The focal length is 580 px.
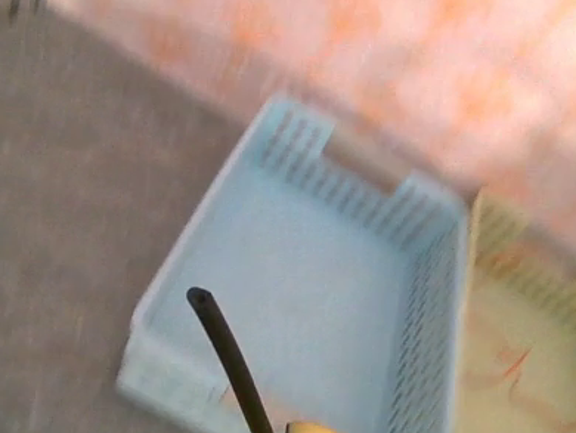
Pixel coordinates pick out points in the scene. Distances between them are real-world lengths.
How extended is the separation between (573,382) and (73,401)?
484mm

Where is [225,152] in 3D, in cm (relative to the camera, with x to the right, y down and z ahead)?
(-6.2, -6.2, 57.2)

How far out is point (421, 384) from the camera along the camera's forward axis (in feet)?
1.385

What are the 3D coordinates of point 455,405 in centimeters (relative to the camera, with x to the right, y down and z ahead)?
(11.1, 12.5, 38.1)

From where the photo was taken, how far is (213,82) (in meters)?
0.600

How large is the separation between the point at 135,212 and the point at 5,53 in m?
0.199

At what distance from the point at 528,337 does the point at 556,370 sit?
1.60 inches

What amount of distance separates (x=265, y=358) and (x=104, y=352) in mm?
119

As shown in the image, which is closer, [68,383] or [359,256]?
[68,383]

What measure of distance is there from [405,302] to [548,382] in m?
0.173

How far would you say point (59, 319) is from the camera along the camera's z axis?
0.383 m

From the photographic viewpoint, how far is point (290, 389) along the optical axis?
427mm

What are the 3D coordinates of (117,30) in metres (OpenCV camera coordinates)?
(-0.174, -0.190, 0.596)

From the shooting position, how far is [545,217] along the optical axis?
1.919 feet

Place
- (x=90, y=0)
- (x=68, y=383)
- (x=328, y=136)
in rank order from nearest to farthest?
1. (x=68, y=383)
2. (x=328, y=136)
3. (x=90, y=0)

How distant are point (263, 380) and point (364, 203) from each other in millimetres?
213

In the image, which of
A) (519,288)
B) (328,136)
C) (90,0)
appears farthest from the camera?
(519,288)

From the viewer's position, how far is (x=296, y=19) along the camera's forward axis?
1.767ft

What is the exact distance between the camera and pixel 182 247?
0.362m

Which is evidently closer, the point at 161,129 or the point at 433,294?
the point at 433,294

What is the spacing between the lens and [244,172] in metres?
0.553

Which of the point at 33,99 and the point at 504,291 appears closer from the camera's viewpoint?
the point at 33,99

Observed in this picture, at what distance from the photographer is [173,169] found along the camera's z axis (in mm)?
523
